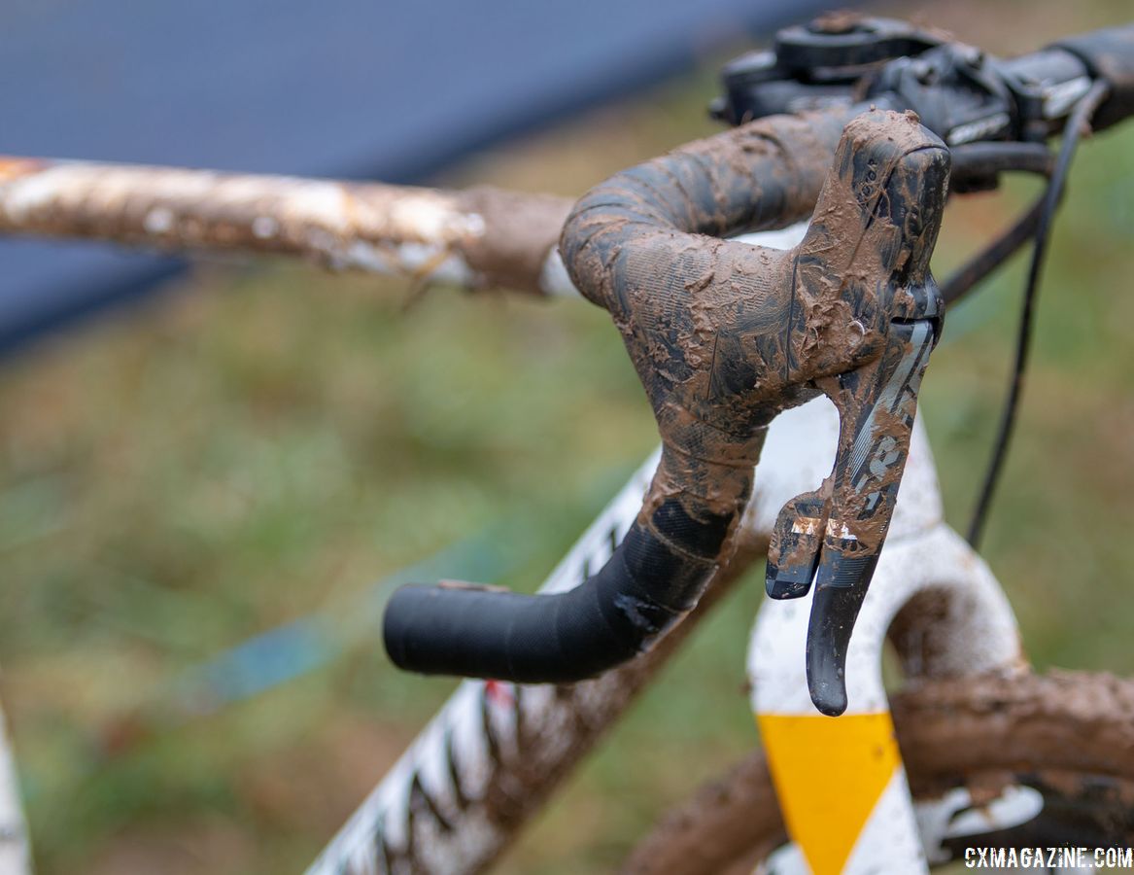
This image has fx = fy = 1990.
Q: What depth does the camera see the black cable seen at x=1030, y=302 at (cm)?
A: I'd estimate 79.9 cm.
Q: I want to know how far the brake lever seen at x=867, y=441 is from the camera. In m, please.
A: I'd say 0.557 m.
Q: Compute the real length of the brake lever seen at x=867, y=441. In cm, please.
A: Best guess, 15.3 cm.
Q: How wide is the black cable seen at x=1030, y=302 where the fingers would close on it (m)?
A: Just about 0.004 m.
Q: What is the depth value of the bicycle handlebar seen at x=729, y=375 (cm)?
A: Close to 58.1 cm.
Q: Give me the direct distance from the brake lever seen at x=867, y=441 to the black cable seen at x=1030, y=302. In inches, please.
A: 10.6 in
